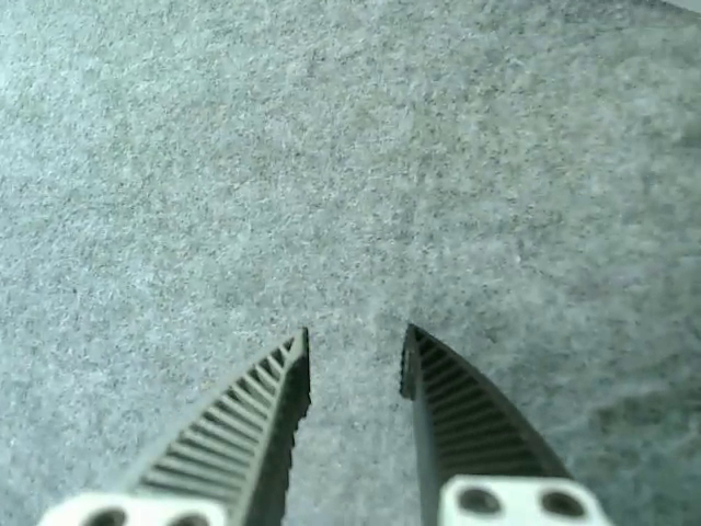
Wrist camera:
<question>Tell me which of the surface at column 680, row 90 and the surface at column 89, row 164 sits nearer to the lens.
A. the surface at column 680, row 90 B. the surface at column 89, row 164</question>
<answer>A. the surface at column 680, row 90</answer>
<question>Compute the depth difference, the surface at column 280, row 230 minus the surface at column 561, row 375.
A. 84 mm B. 47 mm</question>
<answer>B. 47 mm</answer>
<question>Quick one: depth of the surface at column 171, row 393?
A. 185 mm B. 48 mm C. 94 mm</question>
<answer>A. 185 mm</answer>
<question>Which one is farther, camera-wise: the surface at column 483, row 238 or the surface at column 456, row 435?
A. the surface at column 483, row 238 B. the surface at column 456, row 435</question>
<answer>A. the surface at column 483, row 238</answer>
<question>Calculate the distance from the surface at column 171, row 393 to the surface at column 456, row 435.
A. 193 mm B. 127 mm</question>
<answer>B. 127 mm</answer>
<question>what is distance between the surface at column 483, row 238 and the surface at column 89, row 164
A. 286 mm B. 188 mm</question>
<answer>B. 188 mm</answer>
<question>Compute the norm of the vector from the surface at column 280, row 230 to the surface at column 680, row 90.
A. 211 mm B. 140 mm</question>
<answer>B. 140 mm</answer>
